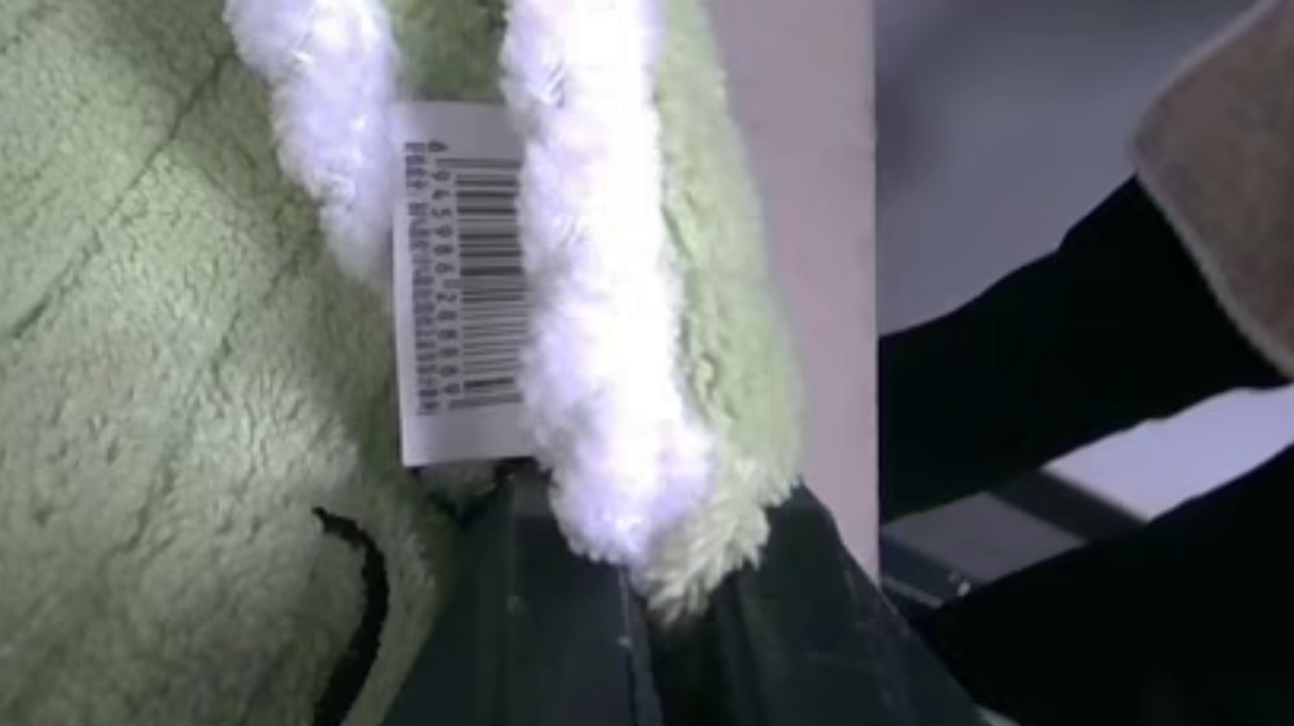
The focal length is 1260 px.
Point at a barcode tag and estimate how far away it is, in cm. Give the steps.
Position in the image: (461, 286)
Edge pixels: (456, 105), (464, 460)
Size in the image = sqrt((464 - 456)^2 + (460 - 105)^2) = 355 px
True size ≈ 2.5 cm
Depth = focal length * true size / size in the image = 1260 * 2.5 / 355 = 8.9 cm
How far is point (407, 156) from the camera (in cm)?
8.8
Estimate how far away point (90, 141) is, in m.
0.095
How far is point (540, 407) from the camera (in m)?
0.073
